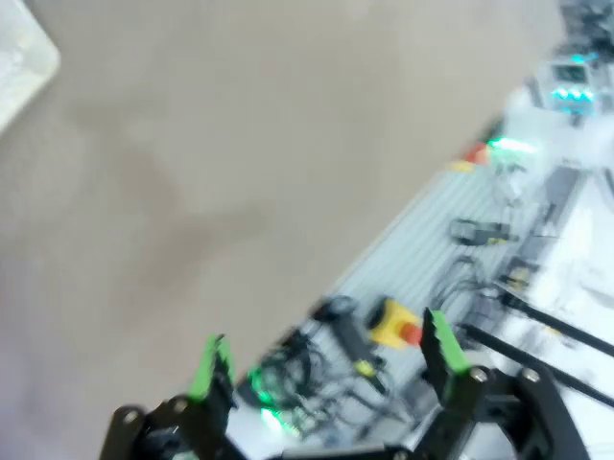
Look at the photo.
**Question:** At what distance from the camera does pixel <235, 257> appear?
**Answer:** 12.3 in

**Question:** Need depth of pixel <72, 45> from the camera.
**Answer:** 7.5 in

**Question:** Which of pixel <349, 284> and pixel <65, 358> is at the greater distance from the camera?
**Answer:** pixel <349, 284>

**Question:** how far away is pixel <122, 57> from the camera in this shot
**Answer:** 8.4 in

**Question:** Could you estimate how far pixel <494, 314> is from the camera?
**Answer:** 31.8 in

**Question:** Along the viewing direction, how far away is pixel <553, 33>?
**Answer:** 19.3 in

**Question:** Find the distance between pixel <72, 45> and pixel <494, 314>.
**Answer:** 38.3 in

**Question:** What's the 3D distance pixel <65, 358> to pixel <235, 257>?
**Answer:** 7.6 in

